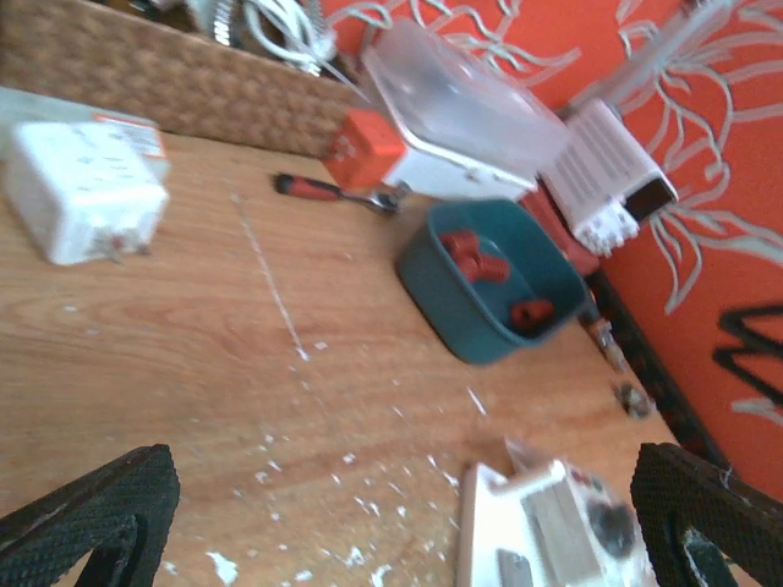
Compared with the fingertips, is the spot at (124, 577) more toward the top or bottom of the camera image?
The spot at (124, 577) is nearer the bottom of the camera image than the fingertips.
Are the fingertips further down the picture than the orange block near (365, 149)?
Yes.
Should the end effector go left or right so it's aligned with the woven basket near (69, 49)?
The answer is left.
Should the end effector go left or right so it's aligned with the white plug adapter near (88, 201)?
The answer is left.
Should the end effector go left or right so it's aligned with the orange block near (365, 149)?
The answer is left.
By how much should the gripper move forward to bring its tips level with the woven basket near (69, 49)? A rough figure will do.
About 10 in, forward only.
